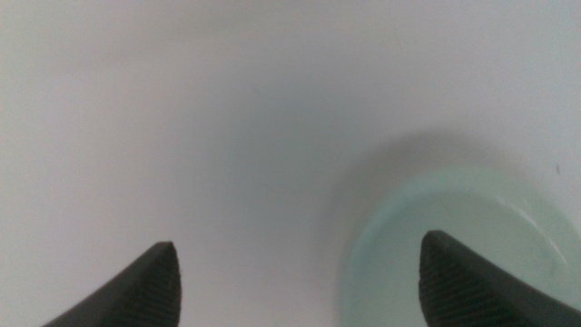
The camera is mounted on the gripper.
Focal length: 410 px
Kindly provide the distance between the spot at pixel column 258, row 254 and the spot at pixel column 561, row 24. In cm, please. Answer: 32.5
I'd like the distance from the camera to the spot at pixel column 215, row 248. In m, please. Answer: 0.264
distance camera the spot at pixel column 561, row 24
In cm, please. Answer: 35.7
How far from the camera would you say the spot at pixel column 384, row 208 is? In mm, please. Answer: 287
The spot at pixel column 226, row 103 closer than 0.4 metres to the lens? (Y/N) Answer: Y
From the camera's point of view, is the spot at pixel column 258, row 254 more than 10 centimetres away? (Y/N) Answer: Y
